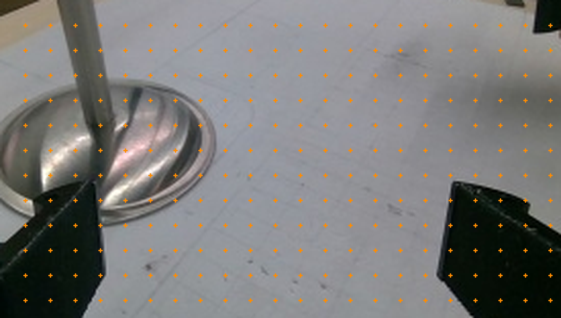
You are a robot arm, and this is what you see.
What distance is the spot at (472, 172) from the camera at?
It's roughly 0.311 m from the lens.
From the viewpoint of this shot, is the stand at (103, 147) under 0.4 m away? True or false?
True.
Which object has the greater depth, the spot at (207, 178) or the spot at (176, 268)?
Farther: the spot at (207, 178)
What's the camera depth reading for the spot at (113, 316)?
Its depth is about 0.193 m.
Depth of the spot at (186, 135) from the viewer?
Approximately 0.292 m.
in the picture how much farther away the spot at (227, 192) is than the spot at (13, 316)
Something like 0.204 m.
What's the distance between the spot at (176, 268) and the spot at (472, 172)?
I get 0.207 m.
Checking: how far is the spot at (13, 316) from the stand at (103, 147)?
Looks like 0.221 m.
